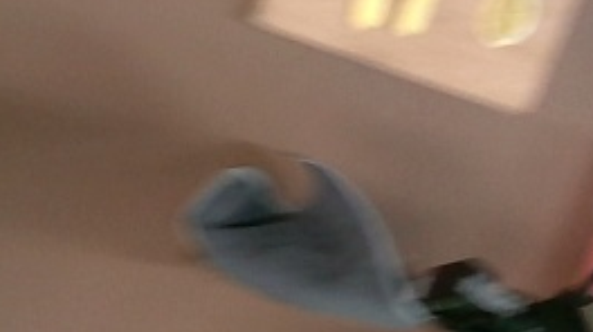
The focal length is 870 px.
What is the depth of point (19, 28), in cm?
58.5
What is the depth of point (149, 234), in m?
0.689
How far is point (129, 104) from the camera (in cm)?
64.5
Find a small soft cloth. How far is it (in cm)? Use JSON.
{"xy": [326, 256], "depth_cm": 71.3}
